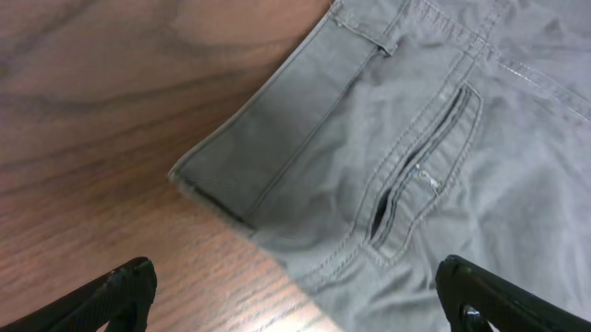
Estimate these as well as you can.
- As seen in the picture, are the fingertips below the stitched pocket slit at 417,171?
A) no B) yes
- B
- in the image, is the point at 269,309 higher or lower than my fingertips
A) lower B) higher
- A
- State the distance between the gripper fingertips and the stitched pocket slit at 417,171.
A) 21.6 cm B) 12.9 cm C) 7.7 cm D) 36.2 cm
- B
